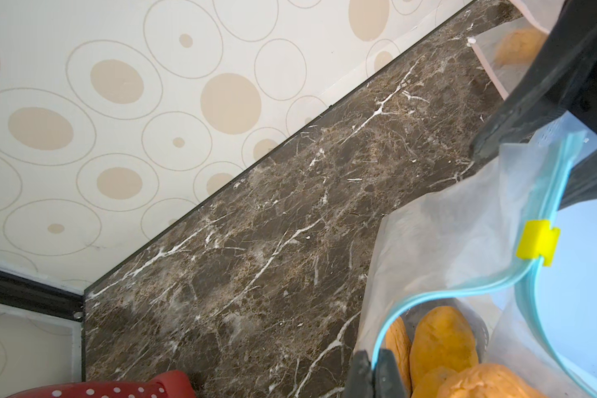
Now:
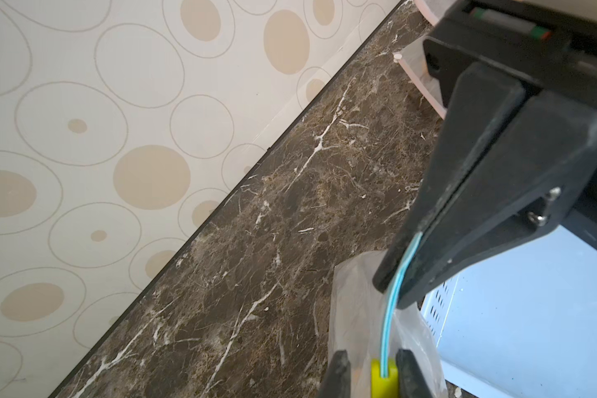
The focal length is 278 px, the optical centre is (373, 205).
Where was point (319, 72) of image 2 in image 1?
[391, 45]
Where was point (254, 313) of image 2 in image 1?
[296, 239]
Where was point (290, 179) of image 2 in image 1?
[346, 134]
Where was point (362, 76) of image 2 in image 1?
[431, 55]
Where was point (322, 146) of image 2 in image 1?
[382, 111]
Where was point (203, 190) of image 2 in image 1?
[267, 128]
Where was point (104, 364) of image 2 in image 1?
[161, 252]
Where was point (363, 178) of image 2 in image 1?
[416, 145]
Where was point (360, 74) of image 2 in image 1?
[429, 53]
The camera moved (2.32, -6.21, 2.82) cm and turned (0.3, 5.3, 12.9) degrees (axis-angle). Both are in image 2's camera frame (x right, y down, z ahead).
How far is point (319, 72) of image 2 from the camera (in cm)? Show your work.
Match in image 1: (391, 45)
Lens distortion: small, but non-square pixels can throw off triangulation
Estimated depth ≈ 62.8 cm
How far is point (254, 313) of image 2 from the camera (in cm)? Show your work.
Match in image 1: (296, 239)
Lens distortion: small, but non-square pixels can throw off triangulation
Estimated depth ≈ 39.4 cm
